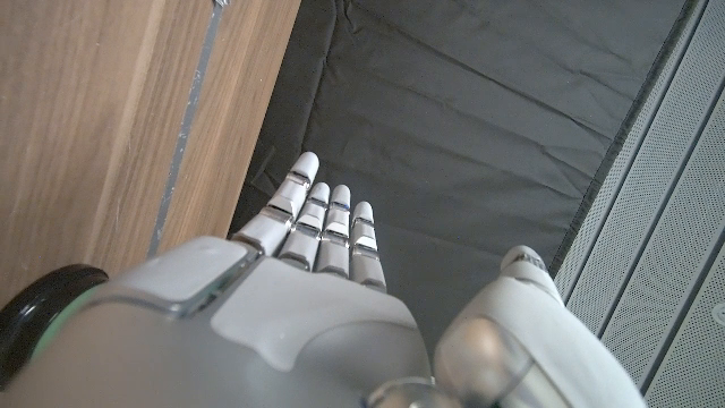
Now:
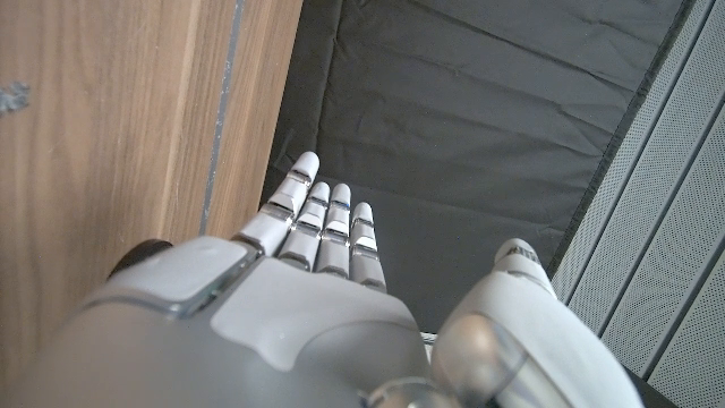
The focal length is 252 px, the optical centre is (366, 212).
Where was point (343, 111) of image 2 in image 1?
[329, 134]
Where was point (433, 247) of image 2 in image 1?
[414, 280]
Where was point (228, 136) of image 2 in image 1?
[194, 150]
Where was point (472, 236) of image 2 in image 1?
[455, 270]
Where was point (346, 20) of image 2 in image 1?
[336, 45]
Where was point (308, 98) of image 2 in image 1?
[293, 117]
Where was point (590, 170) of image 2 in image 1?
[571, 212]
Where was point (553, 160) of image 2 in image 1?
[536, 199]
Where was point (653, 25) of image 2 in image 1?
[628, 80]
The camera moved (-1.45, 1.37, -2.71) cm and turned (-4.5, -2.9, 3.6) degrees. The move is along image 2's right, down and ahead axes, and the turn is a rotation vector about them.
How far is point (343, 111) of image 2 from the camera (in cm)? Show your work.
Match in image 1: (329, 134)
Lens distortion: small, but non-square pixels can throw off triangulation
Estimated depth ≈ 58.6 cm
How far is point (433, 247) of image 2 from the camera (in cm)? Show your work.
Match in image 1: (414, 280)
Lens distortion: small
With the camera's turn undone = (414, 280) rotated by (4.5, 2.9, -3.6) degrees = (430, 256)
Shift in y = 256 − 247 = 9 px, too small to triangulate
Estimated depth ≈ 70.3 cm
